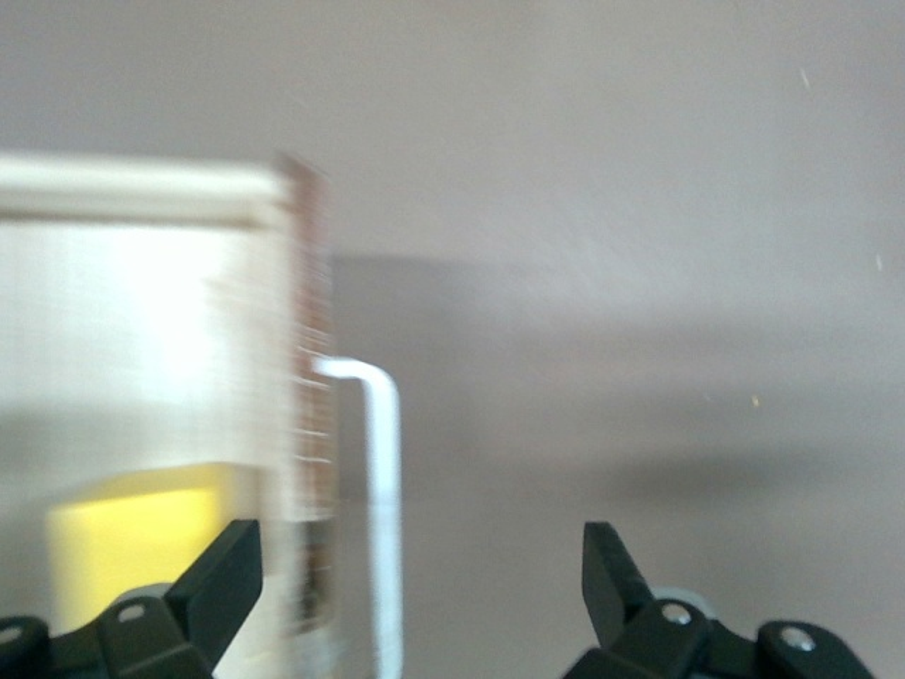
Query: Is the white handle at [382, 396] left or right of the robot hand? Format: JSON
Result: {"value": "left"}
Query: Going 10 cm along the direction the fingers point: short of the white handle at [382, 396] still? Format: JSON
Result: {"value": true}
